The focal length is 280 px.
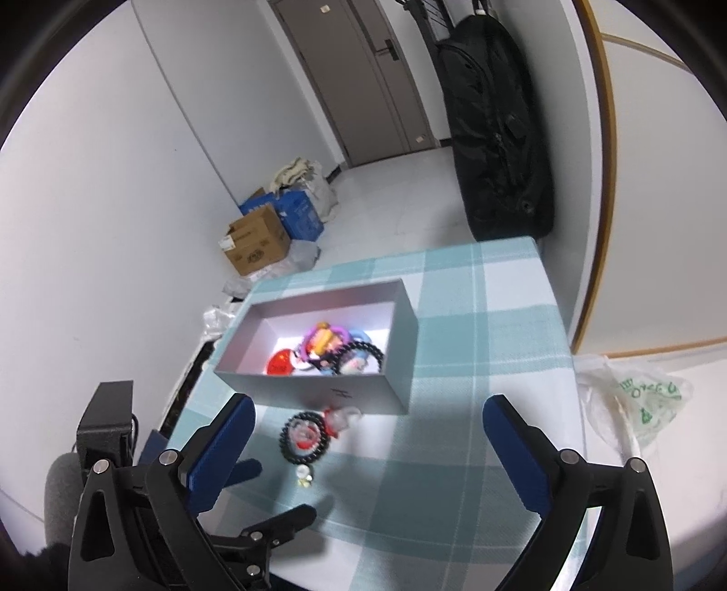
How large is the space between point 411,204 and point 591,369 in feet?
4.148

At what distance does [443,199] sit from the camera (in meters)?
1.361

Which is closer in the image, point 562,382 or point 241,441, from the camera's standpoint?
point 241,441

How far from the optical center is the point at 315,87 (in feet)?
5.869

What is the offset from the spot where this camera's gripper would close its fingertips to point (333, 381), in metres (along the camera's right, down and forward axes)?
(-0.027, 0.010, 0.063)

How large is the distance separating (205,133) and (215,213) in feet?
1.507

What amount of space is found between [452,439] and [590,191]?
0.313 meters

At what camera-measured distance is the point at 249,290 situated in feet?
3.833

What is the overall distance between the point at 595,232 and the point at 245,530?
0.449 metres

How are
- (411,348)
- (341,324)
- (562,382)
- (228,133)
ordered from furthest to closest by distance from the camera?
(228,133), (341,324), (411,348), (562,382)

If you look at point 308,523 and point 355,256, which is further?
point 355,256

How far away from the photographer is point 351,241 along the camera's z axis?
1348 mm

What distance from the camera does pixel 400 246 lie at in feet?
3.862

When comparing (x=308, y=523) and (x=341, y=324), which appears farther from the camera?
(x=341, y=324)

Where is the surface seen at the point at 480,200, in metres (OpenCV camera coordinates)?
(0.194, -0.202, 0.434)

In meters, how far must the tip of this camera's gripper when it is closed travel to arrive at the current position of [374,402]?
0.082

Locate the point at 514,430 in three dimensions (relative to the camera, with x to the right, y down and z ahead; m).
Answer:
(0.046, 0.037, 0.076)

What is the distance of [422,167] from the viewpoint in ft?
5.895

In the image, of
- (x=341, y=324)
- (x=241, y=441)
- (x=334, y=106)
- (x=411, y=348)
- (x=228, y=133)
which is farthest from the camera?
(x=334, y=106)

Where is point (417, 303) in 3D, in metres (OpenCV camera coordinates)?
(0.051, -0.013, 0.300)

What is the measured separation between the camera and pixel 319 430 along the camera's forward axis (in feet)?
0.746

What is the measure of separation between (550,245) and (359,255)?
88.8cm

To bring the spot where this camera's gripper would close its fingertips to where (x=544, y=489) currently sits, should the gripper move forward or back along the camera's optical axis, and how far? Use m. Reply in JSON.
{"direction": "back", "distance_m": 0.075}

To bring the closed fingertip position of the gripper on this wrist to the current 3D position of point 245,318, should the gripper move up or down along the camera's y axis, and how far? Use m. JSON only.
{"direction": "up", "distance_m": 0.034}

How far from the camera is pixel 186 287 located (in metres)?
1.016

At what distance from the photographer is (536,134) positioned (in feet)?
1.002

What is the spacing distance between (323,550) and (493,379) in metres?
0.189
